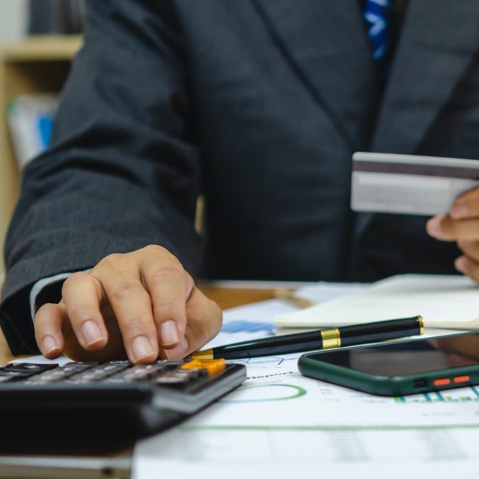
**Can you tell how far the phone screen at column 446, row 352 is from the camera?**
Around 567 millimetres

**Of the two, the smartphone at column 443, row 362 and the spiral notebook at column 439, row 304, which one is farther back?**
The spiral notebook

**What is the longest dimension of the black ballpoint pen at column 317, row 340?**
Around 127 millimetres

